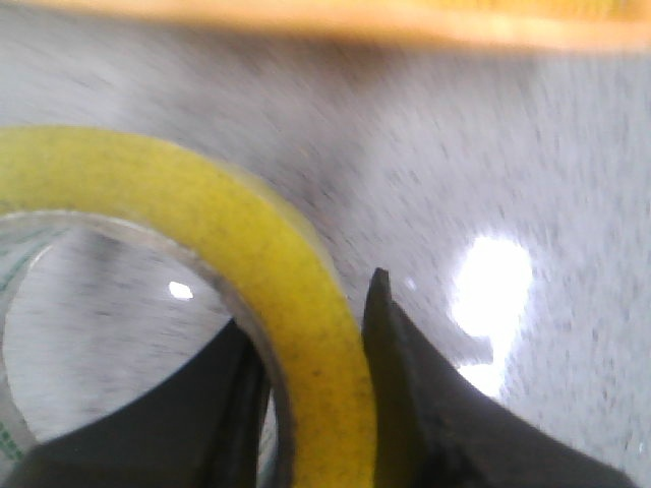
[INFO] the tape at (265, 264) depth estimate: 8.8 centimetres
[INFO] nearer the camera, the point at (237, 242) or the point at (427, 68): The point at (237, 242)
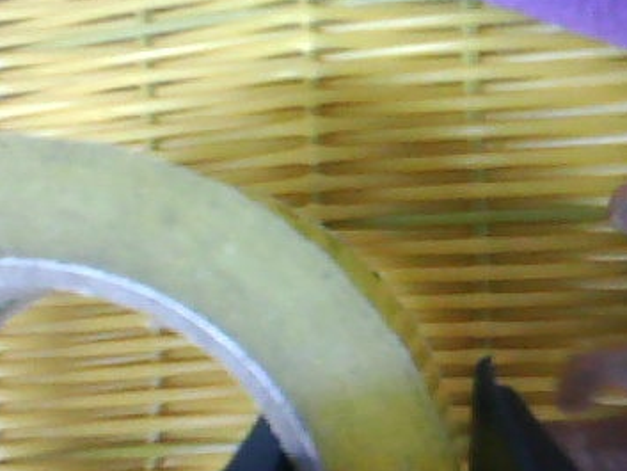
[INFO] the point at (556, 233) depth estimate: 16.3 centimetres
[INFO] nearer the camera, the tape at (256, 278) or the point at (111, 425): The tape at (256, 278)
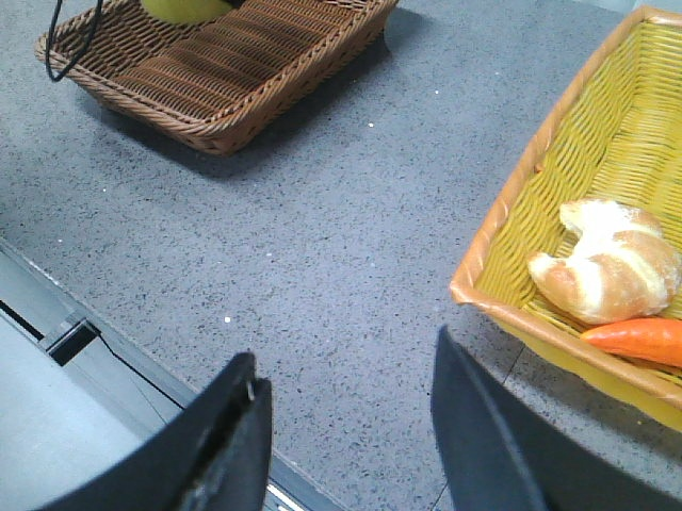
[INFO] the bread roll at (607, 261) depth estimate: 31.9 centimetres
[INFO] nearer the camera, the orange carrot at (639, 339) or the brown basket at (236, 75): The orange carrot
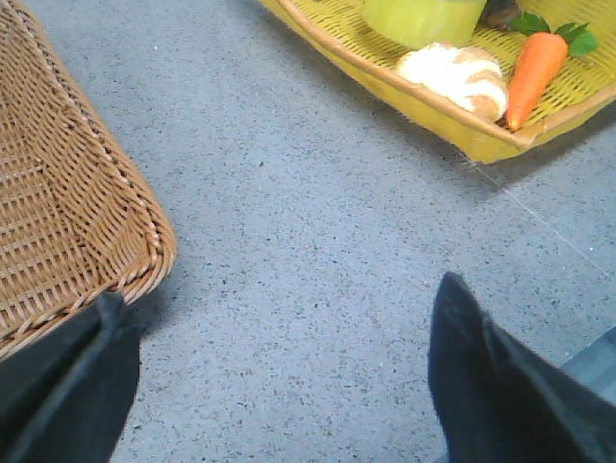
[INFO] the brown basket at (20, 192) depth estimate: 38.4 centimetres
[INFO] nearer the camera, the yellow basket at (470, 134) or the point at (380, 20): The yellow basket at (470, 134)
